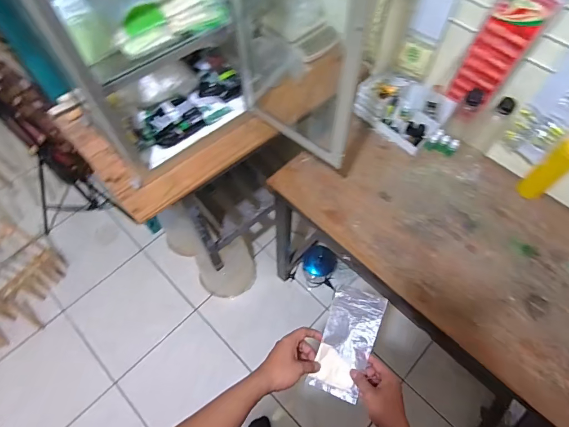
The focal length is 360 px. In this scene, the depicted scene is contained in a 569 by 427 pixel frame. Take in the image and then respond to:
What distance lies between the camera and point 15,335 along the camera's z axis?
1.434m

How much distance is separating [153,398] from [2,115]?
1.190m

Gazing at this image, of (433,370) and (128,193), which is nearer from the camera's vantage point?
(128,193)

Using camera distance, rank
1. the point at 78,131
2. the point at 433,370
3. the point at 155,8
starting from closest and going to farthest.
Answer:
the point at 155,8 → the point at 78,131 → the point at 433,370

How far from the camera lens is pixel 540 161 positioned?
0.858m

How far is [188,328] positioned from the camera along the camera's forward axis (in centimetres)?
148.0

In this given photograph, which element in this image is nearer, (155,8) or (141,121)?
(155,8)

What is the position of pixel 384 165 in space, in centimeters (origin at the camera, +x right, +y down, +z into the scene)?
(27.3, -13.2, 97.3)

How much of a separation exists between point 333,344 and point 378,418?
14.5cm

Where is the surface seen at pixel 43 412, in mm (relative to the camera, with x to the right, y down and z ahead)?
(-892, 737, 1317)

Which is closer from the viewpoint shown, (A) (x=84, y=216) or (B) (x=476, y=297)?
(B) (x=476, y=297)

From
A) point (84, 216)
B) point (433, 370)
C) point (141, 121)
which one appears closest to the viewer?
point (141, 121)

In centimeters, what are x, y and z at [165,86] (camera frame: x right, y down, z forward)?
(-27.6, -29.4, 82.3)

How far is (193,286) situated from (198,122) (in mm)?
864

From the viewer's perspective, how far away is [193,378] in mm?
1417

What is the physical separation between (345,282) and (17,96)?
1.419 meters

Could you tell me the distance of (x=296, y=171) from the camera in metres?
0.954

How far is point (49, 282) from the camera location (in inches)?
59.61

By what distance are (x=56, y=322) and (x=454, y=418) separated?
5.244 feet

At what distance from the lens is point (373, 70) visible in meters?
1.045

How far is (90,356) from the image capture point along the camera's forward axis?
1.417 meters

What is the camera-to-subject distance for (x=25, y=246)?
158.2 cm

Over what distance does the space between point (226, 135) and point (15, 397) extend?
52.08 inches
